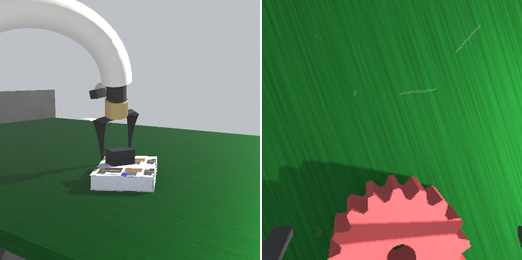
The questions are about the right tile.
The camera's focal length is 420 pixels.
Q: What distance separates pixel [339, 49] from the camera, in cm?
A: Depth: 16.3 cm.
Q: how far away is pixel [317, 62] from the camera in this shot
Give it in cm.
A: About 16.3 cm from the camera.
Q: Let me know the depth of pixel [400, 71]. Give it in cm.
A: About 16.6 cm from the camera.
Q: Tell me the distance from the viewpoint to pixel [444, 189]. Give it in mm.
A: About 173 mm.
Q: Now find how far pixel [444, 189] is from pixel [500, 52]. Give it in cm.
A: My estimate is 6.1 cm.
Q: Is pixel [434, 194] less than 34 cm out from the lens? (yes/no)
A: yes
